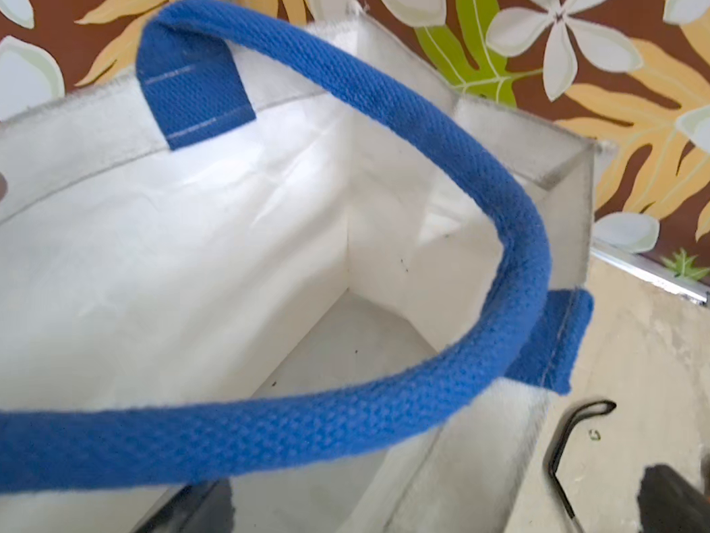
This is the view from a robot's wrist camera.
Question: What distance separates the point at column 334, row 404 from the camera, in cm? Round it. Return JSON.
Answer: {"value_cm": 8}

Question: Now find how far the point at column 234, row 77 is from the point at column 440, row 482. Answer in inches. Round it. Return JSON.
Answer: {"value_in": 6}

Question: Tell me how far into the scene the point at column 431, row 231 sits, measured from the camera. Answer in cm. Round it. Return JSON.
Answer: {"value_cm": 26}

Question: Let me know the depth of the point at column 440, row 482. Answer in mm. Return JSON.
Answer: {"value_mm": 137}

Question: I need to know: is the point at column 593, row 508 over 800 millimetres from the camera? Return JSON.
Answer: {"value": false}

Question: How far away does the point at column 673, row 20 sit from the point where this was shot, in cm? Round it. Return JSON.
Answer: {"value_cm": 32}

